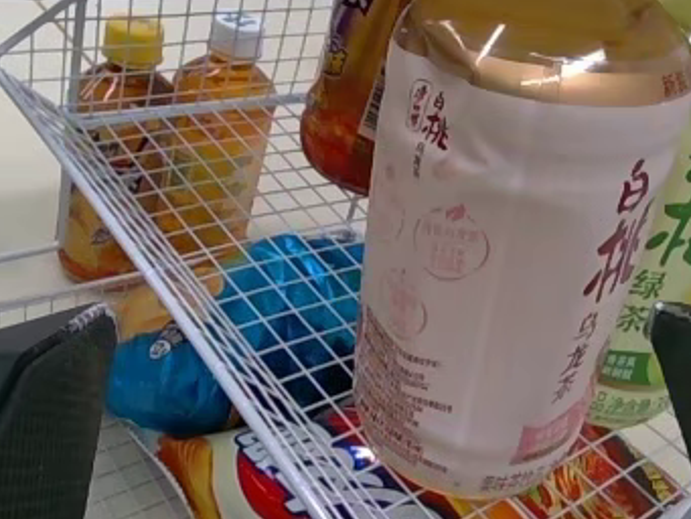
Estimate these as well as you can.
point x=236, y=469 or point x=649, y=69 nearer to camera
point x=649, y=69
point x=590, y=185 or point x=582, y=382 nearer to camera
point x=590, y=185
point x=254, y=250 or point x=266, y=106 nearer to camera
point x=254, y=250
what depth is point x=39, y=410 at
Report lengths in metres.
0.074
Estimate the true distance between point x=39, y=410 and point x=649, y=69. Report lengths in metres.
0.126
